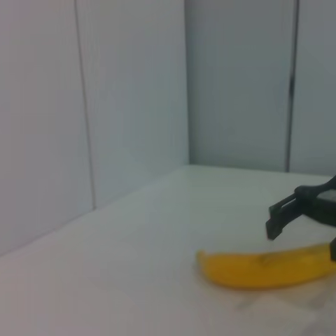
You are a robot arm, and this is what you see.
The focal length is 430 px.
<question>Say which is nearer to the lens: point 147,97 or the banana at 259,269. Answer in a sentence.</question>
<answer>In the comparison between point 147,97 and the banana at 259,269, the closer to the camera is the banana at 259,269.</answer>
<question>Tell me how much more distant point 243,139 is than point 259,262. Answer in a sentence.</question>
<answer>From the viewpoint, point 243,139 is farther than point 259,262 by approximately 50.6 centimetres.</answer>
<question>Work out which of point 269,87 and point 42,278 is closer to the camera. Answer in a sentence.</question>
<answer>Looking at point 269,87 and point 42,278, the camera sits closer to point 42,278.</answer>
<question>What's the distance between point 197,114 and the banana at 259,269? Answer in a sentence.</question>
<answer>In the real scene, point 197,114 and the banana at 259,269 are separated by 60.9 centimetres, point to point.</answer>
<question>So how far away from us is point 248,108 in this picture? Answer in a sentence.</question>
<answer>The range from the camera to point 248,108 is 96.4 centimetres.</answer>
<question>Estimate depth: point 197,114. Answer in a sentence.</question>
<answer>Looking through the camera, point 197,114 is about 103.1 centimetres away.</answer>
